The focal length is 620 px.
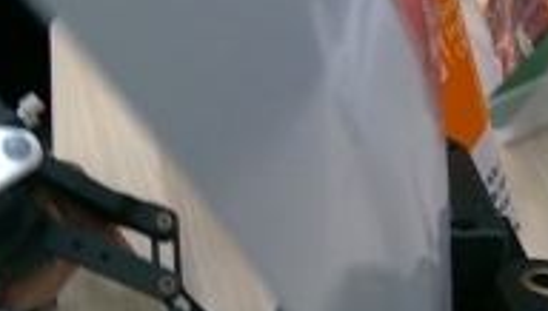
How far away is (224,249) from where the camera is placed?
340 millimetres

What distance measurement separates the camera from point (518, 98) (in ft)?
0.926

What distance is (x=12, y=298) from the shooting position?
237 mm

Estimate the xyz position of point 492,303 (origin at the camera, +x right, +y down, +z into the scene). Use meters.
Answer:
(0.025, 0.017, 0.069)

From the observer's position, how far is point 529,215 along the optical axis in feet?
0.971

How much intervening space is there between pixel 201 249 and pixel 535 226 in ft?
0.572

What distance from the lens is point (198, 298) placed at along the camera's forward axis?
326 mm

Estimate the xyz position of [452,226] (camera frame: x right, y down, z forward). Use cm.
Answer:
(2.2, 0.9, 7.6)

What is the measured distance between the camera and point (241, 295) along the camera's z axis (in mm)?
321

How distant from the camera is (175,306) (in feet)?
0.739

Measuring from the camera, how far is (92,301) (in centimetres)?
34.5

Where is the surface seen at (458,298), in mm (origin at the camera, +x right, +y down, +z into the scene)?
(23, 18, 75)

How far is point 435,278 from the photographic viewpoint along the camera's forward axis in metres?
0.075

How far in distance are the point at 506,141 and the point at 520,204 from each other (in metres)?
0.036
